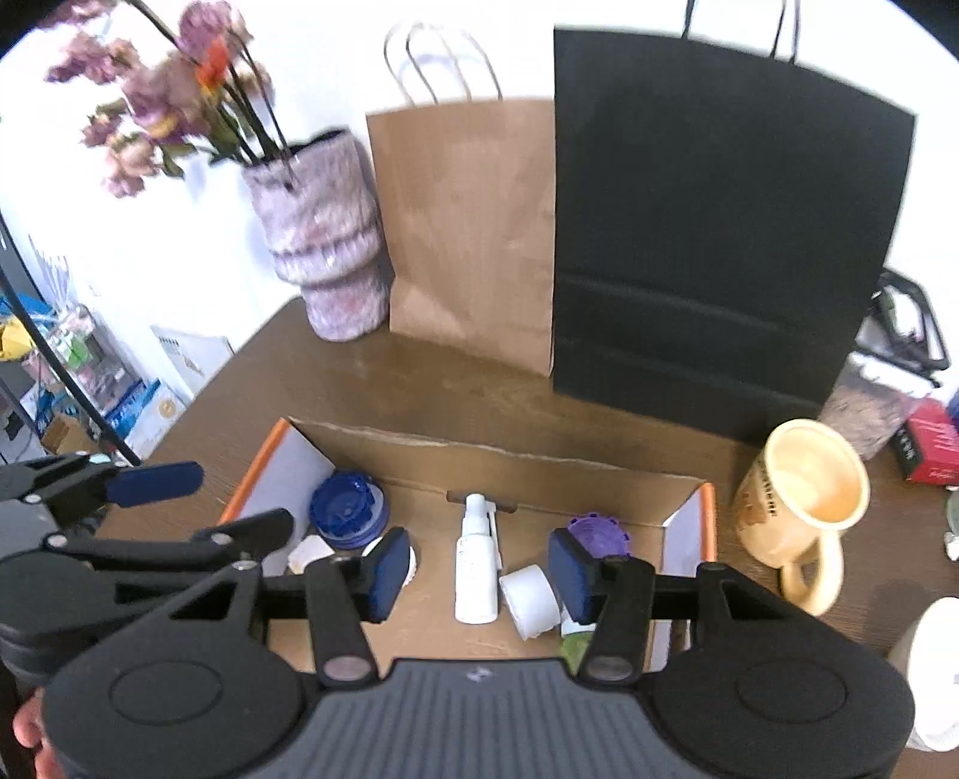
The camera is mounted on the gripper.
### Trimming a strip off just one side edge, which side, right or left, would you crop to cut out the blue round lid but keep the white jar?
left

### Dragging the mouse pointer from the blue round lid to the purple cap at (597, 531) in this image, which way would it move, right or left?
right

